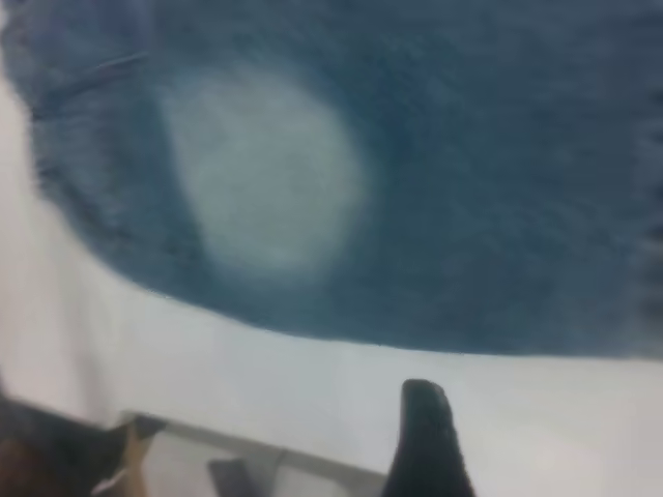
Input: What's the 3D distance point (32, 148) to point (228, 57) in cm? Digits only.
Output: 28.8
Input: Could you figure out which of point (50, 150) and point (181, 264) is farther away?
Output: point (50, 150)
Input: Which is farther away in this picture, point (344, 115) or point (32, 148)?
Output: point (32, 148)
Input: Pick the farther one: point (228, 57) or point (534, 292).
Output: point (228, 57)
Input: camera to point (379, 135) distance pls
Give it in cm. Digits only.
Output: 23.9
